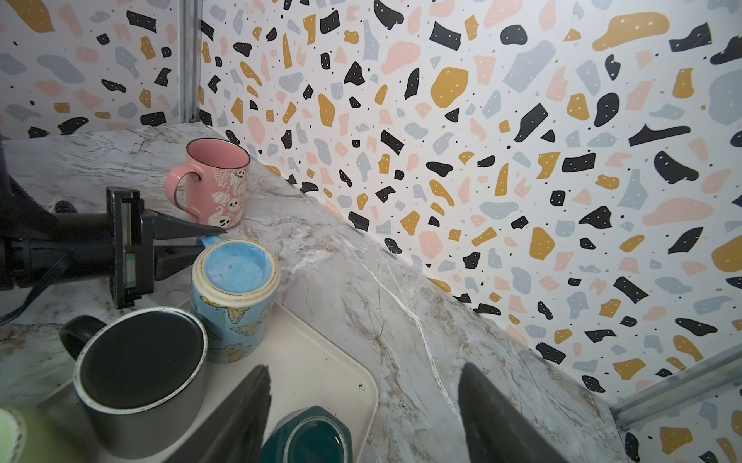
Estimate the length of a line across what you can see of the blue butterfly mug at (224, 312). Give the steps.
Actual size ≈ 13.4 cm
Edge pixels: (211, 361), (245, 240)
Apparent size = √((245 − 211)² + (361 − 240)²) = 126 px
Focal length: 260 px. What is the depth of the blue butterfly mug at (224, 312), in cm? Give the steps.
Distance = focal length × actual size / apparent size = 260 × 13.4 / 126 = 27.7 cm
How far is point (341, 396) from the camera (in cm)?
33.0
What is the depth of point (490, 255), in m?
0.54
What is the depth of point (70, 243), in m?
0.21
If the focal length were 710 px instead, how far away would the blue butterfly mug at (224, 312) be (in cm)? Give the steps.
Distance = focal length × actual size / apparent size = 710 × 13.4 / 126 = 75.5 cm
